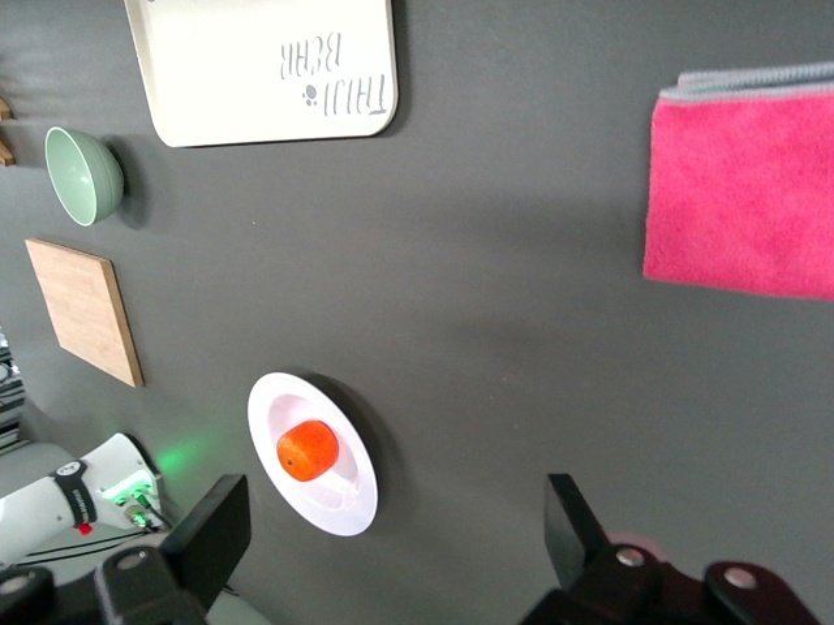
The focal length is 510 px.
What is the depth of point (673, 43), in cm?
29.5
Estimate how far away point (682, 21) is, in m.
0.29
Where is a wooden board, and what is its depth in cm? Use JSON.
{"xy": [80, 285], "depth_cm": 91.8}
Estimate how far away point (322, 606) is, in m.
0.79
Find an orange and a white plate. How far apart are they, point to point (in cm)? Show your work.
Orange: pixel (308, 448), depth ≈ 58.2 cm
White plate: pixel (336, 501), depth ≈ 62.7 cm
Offset in the image plane ≈ 8.3 cm
Depth offset = 62.7 - 58.2 = 4.5 cm
Distance = √(offset in the image plane² + depth offset²) = √(8.3² + 4.5²) = 9.4 cm
